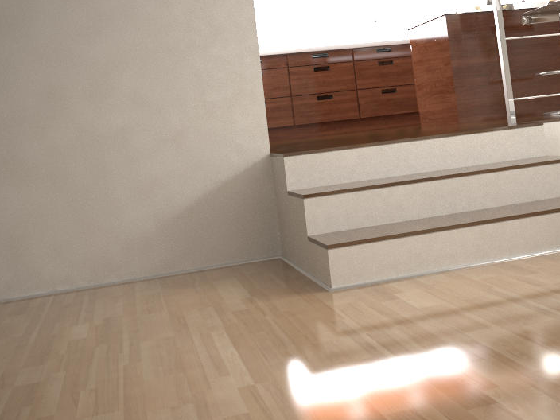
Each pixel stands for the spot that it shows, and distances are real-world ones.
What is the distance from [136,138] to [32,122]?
42 cm

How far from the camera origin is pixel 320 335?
191 centimetres

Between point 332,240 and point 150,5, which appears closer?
point 332,240

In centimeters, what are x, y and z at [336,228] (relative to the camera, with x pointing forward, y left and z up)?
(263, -21, -7)

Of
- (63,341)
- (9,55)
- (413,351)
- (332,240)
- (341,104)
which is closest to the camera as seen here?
(413,351)

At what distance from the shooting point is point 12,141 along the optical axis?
2.82 m

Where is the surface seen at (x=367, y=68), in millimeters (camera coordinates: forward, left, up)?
(6211, -793, 1282)

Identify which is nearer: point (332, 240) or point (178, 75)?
point (332, 240)

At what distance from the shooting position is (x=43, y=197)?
2869 mm

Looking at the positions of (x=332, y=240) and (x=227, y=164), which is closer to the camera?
(x=332, y=240)

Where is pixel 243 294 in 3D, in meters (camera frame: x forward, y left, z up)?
(2.48, 0.12, -0.28)

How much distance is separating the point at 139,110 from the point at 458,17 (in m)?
2.60

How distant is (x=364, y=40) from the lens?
660cm

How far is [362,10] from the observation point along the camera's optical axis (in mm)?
6571

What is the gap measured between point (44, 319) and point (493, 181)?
1728 millimetres

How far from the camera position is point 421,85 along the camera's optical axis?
5104mm

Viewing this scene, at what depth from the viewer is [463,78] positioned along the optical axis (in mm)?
4609

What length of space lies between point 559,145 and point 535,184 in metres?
0.70

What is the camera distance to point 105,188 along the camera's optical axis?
2.92 m

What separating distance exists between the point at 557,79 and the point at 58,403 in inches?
164

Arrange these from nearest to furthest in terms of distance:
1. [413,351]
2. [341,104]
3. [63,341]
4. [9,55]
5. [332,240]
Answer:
[413,351] → [63,341] → [332,240] → [9,55] → [341,104]

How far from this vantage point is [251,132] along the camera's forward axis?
3032 mm

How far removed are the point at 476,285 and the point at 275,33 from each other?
4871 millimetres
